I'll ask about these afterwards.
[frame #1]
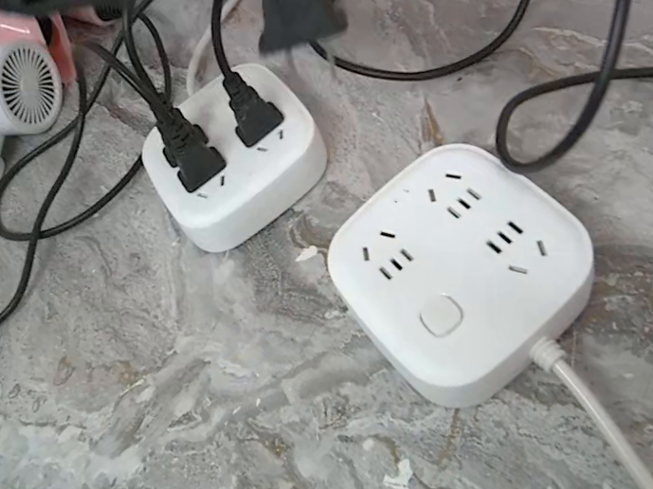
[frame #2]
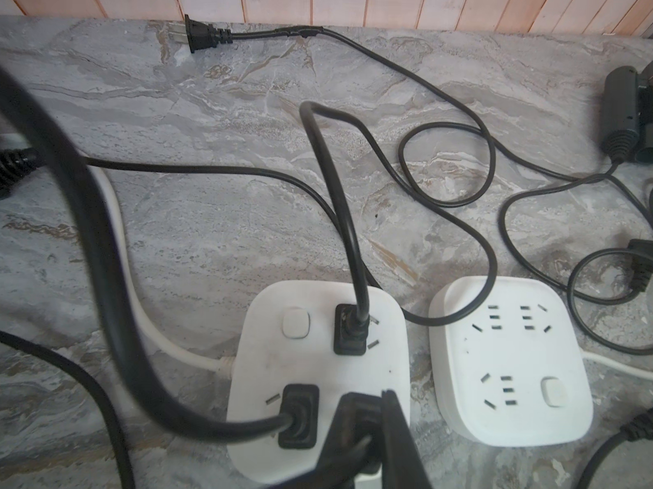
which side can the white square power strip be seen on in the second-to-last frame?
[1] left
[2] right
[2]
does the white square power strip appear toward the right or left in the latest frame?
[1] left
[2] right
[2]
